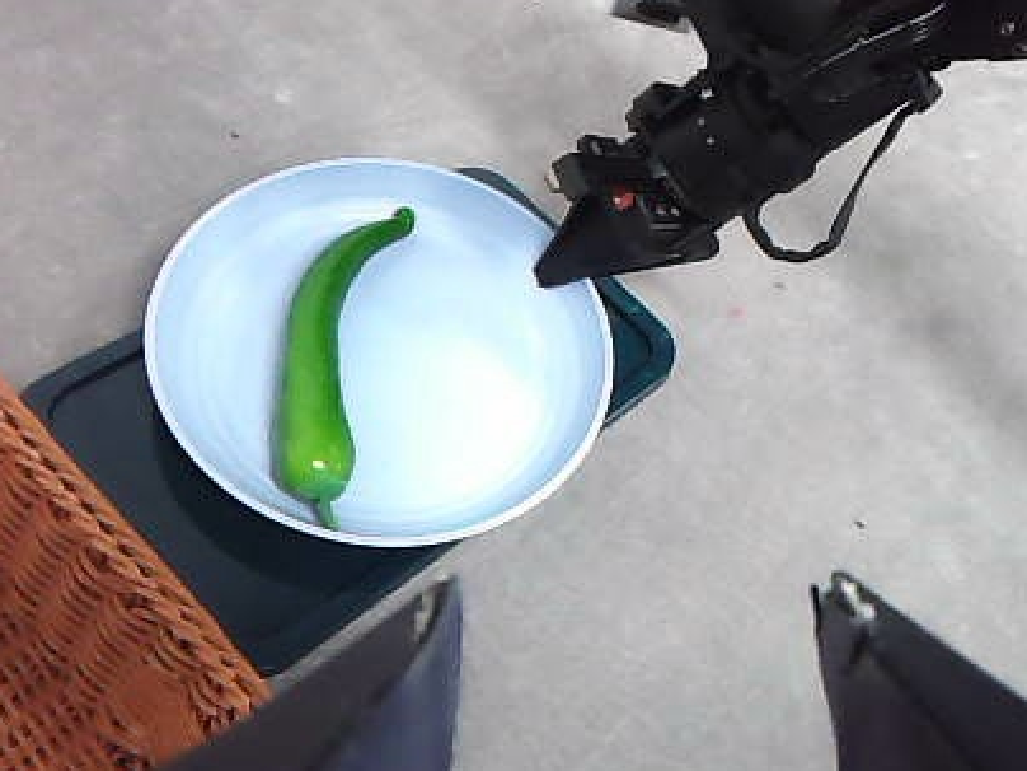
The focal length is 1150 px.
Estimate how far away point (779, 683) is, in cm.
50.2
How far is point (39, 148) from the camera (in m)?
0.56
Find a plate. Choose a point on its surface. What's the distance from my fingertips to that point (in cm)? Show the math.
Where the fingertips would meet: at (643, 614), depth ≈ 13.3 cm
Plate: at (476, 367), depth ≈ 55.2 cm
Ahead = object depth − fingertip depth = 55.2 − 13.3 = 41.9 cm
Right of the fingertips ≈ -8.0 cm
Down from the fingertips ≈ -3.3 cm
Straight-line distance = √(ahead² + right² + down²) = √(41.9² + (-8.0)² + (-3.3)²) = 42.8 cm
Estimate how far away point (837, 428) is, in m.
0.59
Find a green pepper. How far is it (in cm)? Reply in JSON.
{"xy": [311, 418], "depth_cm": 48.5}
